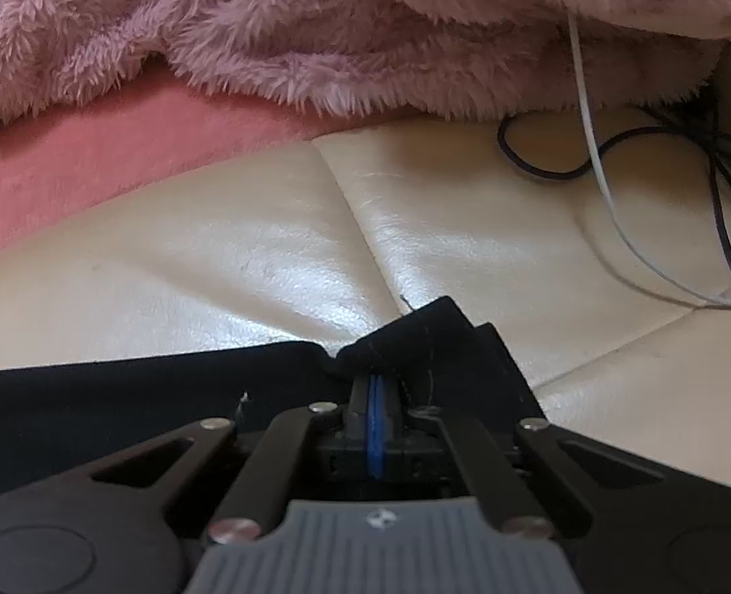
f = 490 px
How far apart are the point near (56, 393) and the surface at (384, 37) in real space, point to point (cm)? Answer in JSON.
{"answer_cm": 20.1}
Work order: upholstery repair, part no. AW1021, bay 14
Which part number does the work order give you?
The work order gives part number AW1021.
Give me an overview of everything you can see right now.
A piece of black fabric lies at my gripper's jaws, on a shiny cream-coloured padded surface with seams. Behind it are a fluffy pink blanket and a smoother coral-pink fabric. A white cable and a black cord run along the right side.
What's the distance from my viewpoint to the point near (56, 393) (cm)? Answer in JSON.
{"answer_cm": 14.3}
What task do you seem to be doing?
Gripping or folding some fabric
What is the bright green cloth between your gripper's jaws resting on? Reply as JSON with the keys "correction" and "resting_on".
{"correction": "The cloth at the jaws is black, not bright green.", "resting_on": "a shiny cream or beige padded surface"}
